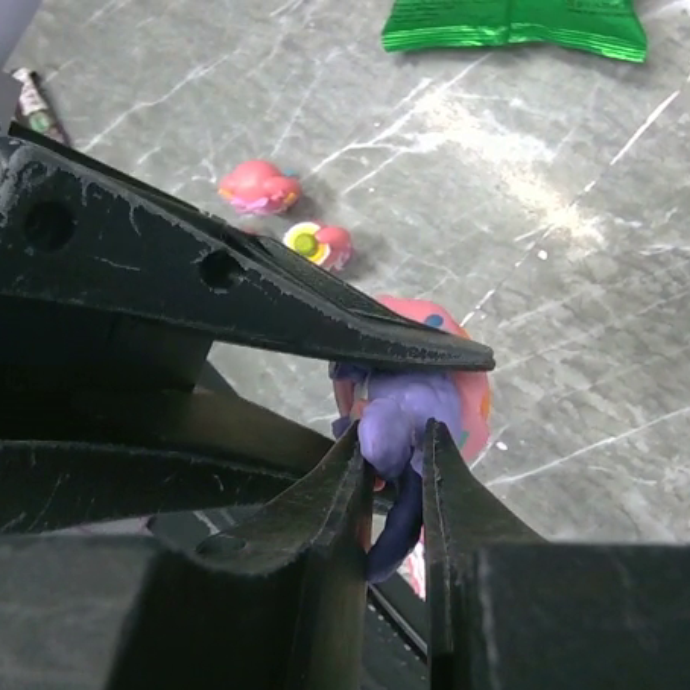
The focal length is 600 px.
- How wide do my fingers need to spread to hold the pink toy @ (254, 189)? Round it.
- About 5 cm
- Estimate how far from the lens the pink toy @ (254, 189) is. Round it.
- About 44 cm
